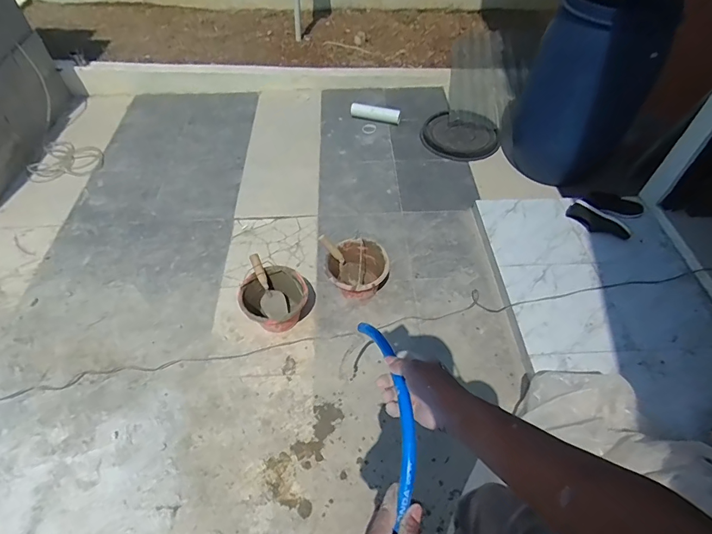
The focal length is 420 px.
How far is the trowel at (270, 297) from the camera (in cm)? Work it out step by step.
Edges: (257, 253), (277, 321)
Actual size ~ 26.9 cm
Apparent size = sqrt((277 - 257)**2 + (321 - 253)**2) = 71 px
Depth = focal length * actual size / apparent size = 420 * 26.9 / 71 = 159.1 cm
